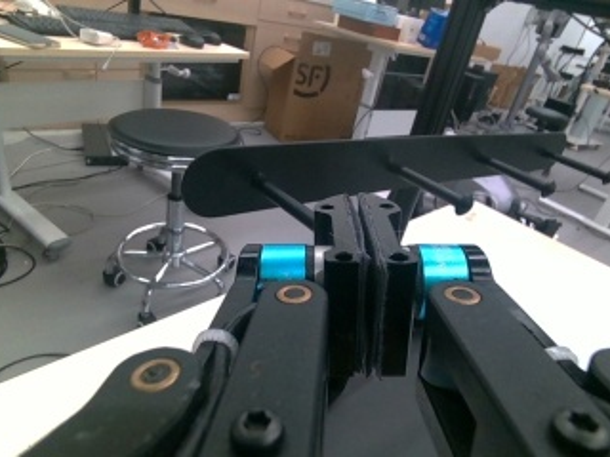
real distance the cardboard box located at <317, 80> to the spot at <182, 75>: 2.6 feet
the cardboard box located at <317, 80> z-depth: 7.9 feet
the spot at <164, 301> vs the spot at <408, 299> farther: the spot at <164, 301>
